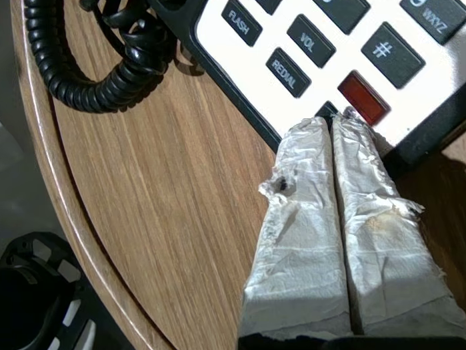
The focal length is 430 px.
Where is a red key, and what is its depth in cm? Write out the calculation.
Location: (363, 96)
Edges: (345, 79), (382, 118)
Apparent span = sqrt((382 - 345)^2 + (118 - 79)^2) = 54 px
Physical span ≈ 1.5 cm
Distance = focal length * physical span / apparent span = 430 * 1.5 / 54 = 11.9 cm
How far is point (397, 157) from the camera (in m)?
0.12
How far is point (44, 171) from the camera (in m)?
0.26
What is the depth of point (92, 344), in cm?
46.3
